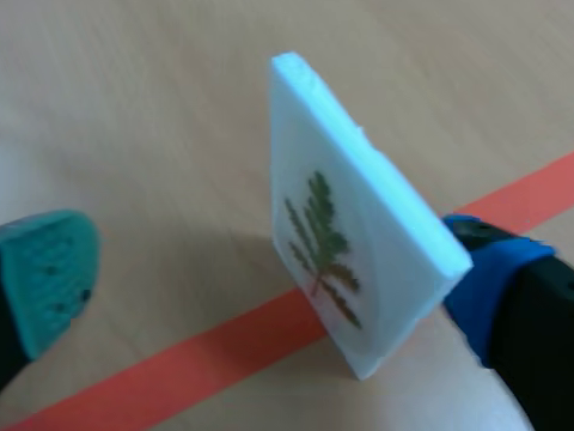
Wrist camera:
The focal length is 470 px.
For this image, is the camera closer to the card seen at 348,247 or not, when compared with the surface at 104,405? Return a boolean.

true

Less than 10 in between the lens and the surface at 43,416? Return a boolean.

true

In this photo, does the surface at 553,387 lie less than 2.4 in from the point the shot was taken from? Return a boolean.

false

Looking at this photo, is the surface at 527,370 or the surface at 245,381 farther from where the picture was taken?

The farther one is the surface at 245,381.

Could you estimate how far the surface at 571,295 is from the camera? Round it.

The depth is 3 in.

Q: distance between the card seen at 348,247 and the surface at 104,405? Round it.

roughly 4 in

